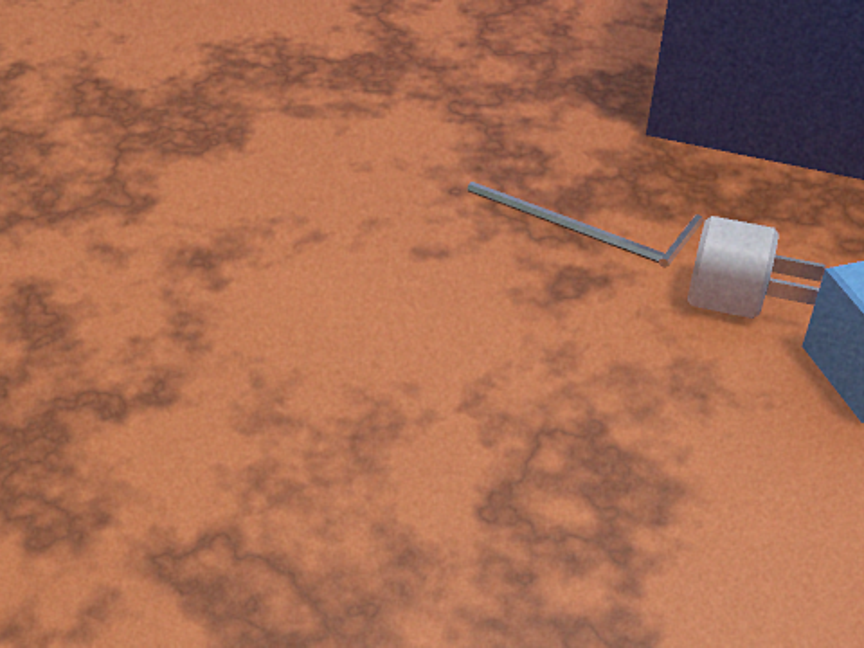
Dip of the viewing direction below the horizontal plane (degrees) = 42
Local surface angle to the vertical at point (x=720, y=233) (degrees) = 89
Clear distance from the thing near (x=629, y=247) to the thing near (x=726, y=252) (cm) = 1
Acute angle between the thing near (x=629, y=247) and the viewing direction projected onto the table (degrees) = 60
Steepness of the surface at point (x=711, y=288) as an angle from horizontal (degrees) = 90
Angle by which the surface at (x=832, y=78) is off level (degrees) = 90
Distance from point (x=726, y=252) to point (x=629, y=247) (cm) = 5
